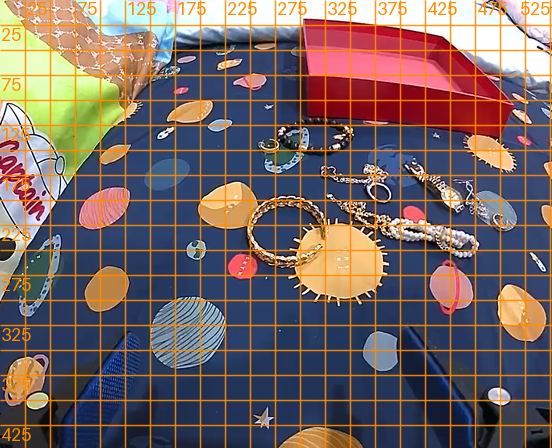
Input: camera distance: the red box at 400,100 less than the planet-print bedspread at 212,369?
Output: No
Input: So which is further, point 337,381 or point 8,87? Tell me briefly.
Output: The farther one is point 8,87.
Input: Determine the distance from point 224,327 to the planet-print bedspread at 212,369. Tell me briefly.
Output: Around 2.7 centimetres.
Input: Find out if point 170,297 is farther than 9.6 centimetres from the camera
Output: Yes
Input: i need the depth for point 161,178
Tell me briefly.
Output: It's 27.3 centimetres away.
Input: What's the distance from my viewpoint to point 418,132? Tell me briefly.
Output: Roughly 32.0 centimetres.
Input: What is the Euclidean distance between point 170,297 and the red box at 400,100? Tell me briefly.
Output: It comes to 28.2 centimetres.
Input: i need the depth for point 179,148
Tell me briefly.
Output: Roughly 30.2 centimetres.
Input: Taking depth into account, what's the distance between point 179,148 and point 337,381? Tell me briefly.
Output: Around 24.4 centimetres, point to point.
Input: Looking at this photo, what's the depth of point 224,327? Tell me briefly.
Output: Roughly 18.7 centimetres from the viewpoint.
